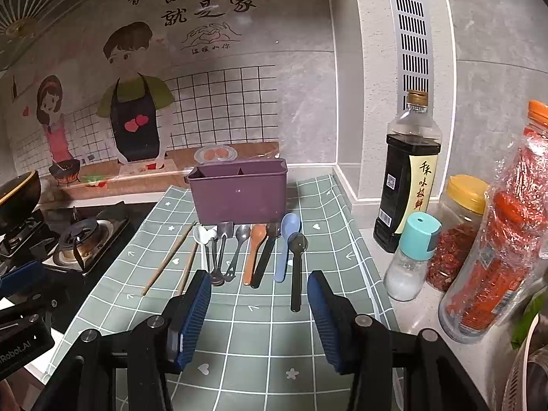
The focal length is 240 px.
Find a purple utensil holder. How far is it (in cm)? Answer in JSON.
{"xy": [246, 191], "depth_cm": 43.8}
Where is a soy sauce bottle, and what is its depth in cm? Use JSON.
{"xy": [412, 136], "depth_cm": 26.2}
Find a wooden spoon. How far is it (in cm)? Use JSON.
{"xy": [259, 231], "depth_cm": 43.7}
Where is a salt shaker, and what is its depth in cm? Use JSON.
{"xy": [406, 273], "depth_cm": 25.6}
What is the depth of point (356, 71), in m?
0.33
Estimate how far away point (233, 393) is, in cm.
19.5
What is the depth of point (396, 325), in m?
0.23
